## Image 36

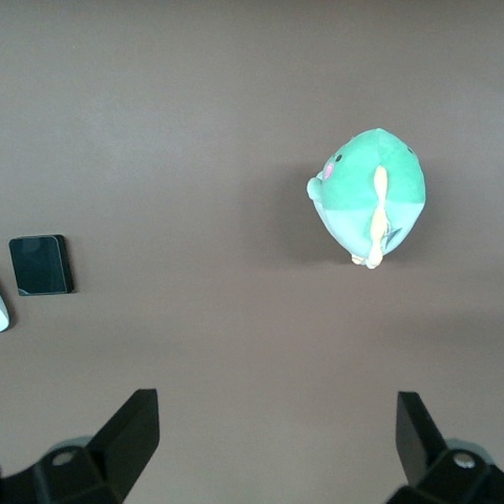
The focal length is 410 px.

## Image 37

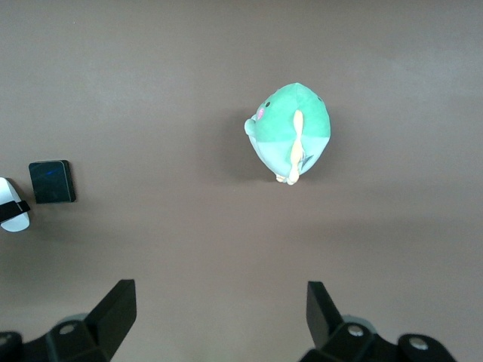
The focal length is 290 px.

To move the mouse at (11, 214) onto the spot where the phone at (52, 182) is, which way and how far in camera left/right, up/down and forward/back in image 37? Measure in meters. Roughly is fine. Right 0.07 m, up 0.06 m and forward 0.01 m.
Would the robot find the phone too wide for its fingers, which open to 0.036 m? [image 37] Yes.
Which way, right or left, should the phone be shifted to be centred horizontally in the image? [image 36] Right.
